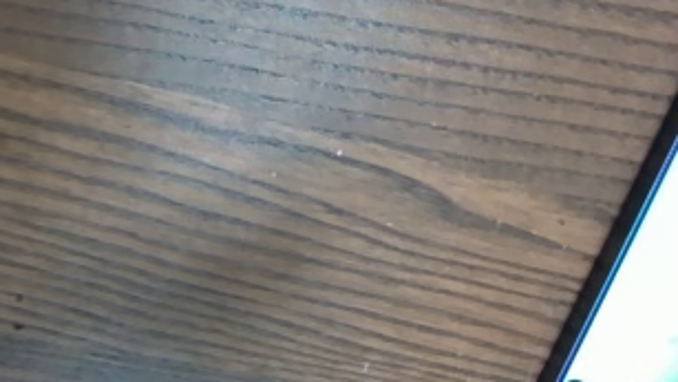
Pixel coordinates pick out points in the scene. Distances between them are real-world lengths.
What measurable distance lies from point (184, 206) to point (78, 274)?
0.111ft

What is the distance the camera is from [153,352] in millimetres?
196

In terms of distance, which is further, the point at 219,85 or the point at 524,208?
the point at 524,208

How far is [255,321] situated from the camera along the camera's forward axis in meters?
0.204

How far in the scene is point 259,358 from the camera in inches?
8.12

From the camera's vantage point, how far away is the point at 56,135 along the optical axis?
0.585 ft

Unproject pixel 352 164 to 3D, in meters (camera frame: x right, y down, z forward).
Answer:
(0.003, -0.007, 0.205)

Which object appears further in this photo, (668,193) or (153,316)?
(668,193)

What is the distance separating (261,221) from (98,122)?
52mm

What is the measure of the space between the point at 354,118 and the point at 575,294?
93mm

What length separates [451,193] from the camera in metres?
0.216

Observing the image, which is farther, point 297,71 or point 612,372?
point 612,372

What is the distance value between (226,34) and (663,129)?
0.456ft

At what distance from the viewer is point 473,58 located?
0.212m

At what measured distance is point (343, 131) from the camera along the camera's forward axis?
203mm

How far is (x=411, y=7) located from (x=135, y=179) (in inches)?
3.52

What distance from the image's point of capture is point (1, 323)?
7.14 inches

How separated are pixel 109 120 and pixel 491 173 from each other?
0.111 metres

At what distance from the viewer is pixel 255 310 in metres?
0.203

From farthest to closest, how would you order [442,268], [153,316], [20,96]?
1. [442,268]
2. [153,316]
3. [20,96]

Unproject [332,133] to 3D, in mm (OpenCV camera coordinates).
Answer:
(-3, -16, 202)

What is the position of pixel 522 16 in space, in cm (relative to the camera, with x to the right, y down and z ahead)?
(5.1, -5.0, 21.4)

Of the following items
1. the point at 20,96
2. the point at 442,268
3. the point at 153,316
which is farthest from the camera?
the point at 442,268
